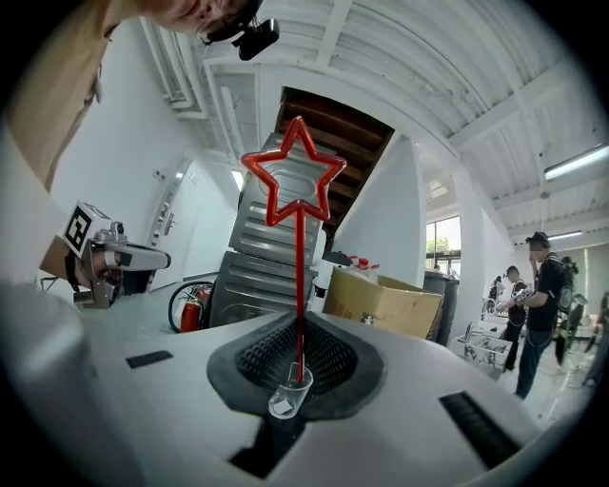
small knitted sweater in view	nope
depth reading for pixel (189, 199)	1.98 metres
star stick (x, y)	(295, 195)
